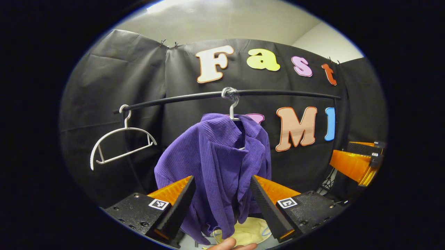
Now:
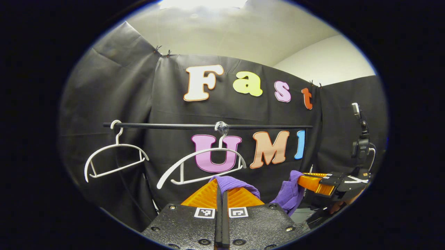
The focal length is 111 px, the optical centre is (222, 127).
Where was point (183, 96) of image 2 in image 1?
[196, 79]
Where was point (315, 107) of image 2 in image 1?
[339, 84]
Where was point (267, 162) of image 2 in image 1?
[295, 144]
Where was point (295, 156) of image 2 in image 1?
[326, 137]
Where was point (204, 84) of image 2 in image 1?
[216, 65]
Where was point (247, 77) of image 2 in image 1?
[260, 53]
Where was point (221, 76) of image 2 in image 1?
[233, 55]
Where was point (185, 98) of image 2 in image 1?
[198, 81]
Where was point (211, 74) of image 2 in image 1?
[221, 54]
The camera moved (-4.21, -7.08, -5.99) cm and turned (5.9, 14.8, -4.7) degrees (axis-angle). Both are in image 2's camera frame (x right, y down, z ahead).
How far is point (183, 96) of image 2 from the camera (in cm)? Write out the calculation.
Same point in image 1: (196, 79)
Lens distortion: too large to triangulate
Depth ≈ 67.7 cm
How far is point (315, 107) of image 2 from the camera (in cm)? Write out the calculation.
Same point in image 1: (339, 84)
Lens distortion: too large to triangulate
Depth ≈ 72.1 cm
